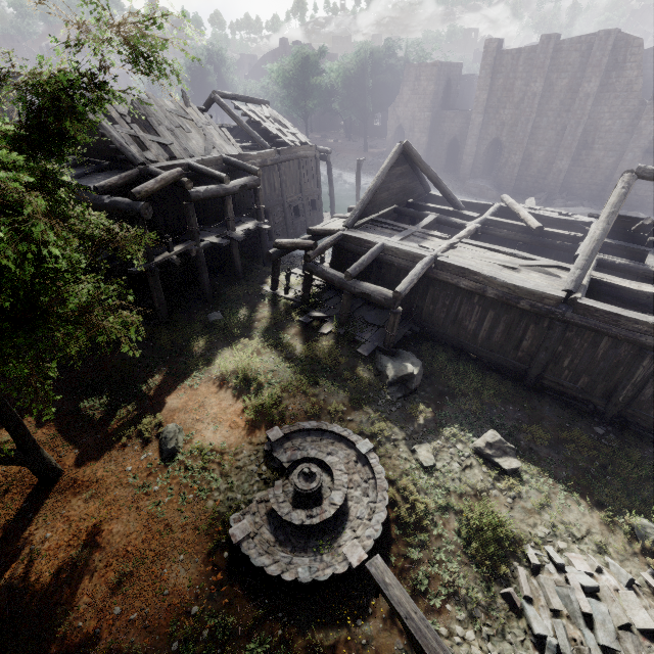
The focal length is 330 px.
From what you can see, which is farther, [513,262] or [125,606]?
[513,262]

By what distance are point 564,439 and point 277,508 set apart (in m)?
9.10

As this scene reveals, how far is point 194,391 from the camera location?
11695mm

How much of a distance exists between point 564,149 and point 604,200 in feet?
19.8

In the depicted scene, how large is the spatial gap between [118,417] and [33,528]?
3.32 metres

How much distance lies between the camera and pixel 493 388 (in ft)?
38.9

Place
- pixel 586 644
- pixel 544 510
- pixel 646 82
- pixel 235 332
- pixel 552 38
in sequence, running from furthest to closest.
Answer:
pixel 646 82, pixel 552 38, pixel 235 332, pixel 544 510, pixel 586 644

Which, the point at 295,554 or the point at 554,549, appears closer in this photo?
the point at 295,554

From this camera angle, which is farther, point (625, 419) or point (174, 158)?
point (174, 158)

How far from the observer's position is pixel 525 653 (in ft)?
21.3

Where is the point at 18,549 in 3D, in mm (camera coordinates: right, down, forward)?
(-7276, 5249, 7723)

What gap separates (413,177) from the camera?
18.5 meters

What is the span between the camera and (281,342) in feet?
45.6

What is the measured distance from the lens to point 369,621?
682 centimetres

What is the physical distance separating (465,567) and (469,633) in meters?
1.18

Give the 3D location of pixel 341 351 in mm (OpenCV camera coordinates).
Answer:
(610, 989, 13469)

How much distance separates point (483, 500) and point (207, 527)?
722 centimetres

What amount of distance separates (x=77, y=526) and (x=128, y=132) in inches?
633

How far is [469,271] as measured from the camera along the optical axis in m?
12.0

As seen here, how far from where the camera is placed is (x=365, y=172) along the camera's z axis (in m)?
43.3

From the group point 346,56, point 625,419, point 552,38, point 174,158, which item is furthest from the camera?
point 346,56

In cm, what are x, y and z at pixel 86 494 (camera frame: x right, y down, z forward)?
(-645, 448, 877)

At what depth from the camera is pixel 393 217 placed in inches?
720
